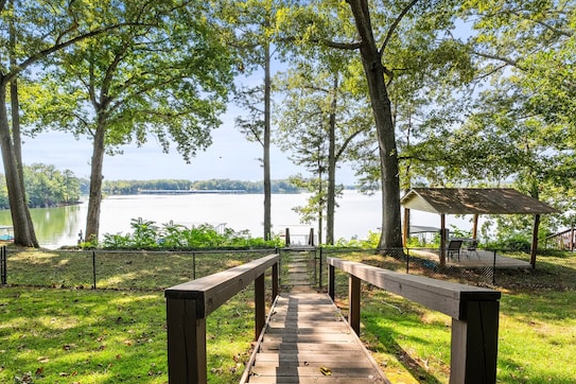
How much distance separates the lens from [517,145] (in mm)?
12542

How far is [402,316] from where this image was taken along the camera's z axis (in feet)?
18.8

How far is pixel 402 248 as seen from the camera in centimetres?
945

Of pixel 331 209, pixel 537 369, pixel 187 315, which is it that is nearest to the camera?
pixel 187 315

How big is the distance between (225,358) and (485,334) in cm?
334

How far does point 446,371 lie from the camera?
3581 mm

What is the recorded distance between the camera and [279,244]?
13918 mm

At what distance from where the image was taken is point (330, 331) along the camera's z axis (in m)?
3.94

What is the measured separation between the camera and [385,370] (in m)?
3.55

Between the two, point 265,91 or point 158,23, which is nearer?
point 158,23

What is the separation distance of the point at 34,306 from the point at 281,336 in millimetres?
5254

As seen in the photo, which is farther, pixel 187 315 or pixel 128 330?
pixel 128 330

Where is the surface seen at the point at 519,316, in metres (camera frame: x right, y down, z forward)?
(4.59, 2.47, 5.96)

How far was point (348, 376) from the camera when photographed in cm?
266

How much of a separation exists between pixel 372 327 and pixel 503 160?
8613 millimetres

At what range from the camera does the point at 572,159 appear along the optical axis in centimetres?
1171

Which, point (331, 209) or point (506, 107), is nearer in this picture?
point (506, 107)

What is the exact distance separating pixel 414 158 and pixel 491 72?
8.61m

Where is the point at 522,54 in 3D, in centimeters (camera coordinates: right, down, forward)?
(1183, -692, 1498)

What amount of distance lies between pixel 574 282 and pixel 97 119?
63.9 feet

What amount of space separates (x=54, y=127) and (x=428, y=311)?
18643 millimetres

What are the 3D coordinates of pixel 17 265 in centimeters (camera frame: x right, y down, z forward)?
(-834, 227, 941)

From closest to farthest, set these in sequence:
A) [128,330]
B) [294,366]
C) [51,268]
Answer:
1. [294,366]
2. [128,330]
3. [51,268]
